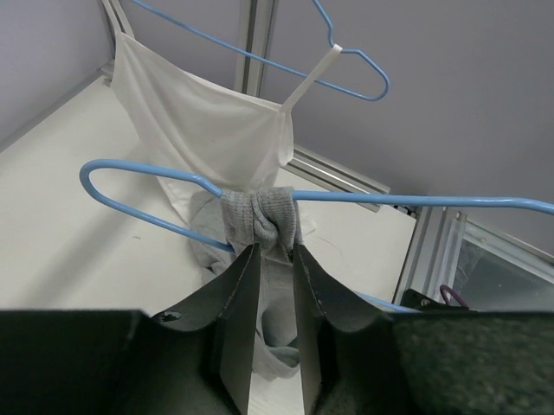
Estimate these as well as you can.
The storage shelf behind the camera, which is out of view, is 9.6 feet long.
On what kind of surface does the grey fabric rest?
A plain white surface
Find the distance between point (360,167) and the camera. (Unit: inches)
26.8
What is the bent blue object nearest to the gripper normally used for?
It is normally used for hanging up clothes.
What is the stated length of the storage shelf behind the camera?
9.6 feet
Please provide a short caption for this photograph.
Robotic gripper handling a garment and a blue hanger
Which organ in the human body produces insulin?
The pancreas
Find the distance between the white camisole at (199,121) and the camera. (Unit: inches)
18.4
